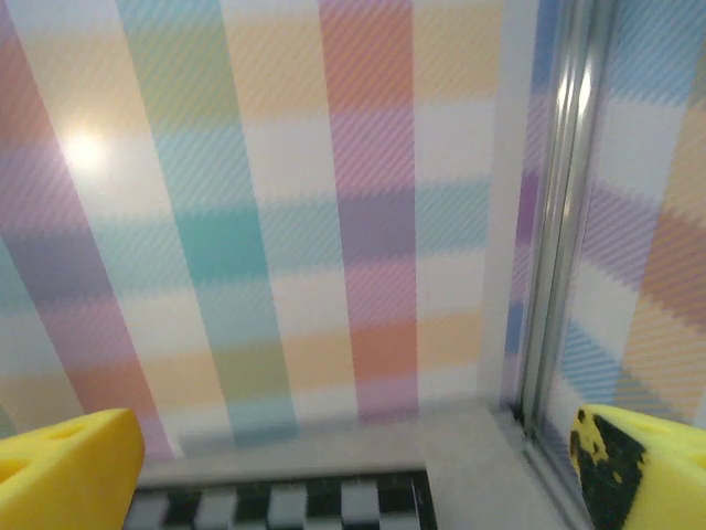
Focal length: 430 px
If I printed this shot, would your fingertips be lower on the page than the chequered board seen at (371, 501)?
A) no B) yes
A
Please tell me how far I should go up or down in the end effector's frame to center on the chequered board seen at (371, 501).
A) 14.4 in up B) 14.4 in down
B
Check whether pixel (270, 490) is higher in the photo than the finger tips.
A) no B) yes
A
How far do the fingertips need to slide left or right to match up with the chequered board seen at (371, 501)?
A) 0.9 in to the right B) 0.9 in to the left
A
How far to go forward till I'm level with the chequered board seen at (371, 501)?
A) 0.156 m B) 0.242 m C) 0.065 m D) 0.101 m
B
